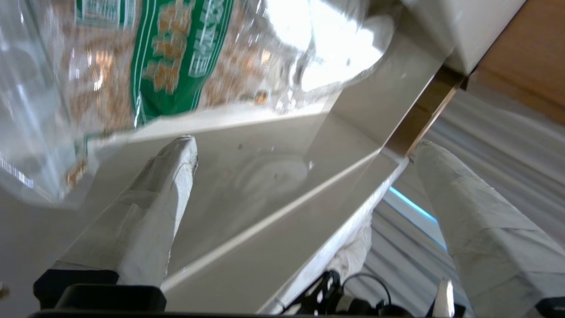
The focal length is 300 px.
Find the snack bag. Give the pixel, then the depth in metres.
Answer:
[169,55], 0.224 metres

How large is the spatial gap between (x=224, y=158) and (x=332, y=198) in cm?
15.3

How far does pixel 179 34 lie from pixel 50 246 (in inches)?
6.63

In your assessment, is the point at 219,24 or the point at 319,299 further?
the point at 319,299

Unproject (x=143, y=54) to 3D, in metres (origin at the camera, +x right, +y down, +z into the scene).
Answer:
(-0.100, -0.075, 0.213)

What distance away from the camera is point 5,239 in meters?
0.18

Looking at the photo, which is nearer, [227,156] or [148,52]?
[148,52]

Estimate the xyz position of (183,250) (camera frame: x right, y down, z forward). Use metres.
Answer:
(-0.076, 0.070, 0.226)

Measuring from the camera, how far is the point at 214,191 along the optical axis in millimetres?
299

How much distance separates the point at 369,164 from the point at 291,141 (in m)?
0.18

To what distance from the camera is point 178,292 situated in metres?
0.20

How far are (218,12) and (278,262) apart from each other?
21.1 centimetres

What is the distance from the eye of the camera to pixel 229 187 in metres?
0.31

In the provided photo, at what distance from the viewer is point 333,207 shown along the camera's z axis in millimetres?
385

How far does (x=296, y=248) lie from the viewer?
291 millimetres

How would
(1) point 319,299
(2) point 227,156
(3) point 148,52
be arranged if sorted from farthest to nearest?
(1) point 319,299 → (2) point 227,156 → (3) point 148,52

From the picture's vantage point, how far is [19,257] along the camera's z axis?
6.91 inches

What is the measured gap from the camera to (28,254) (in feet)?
0.59
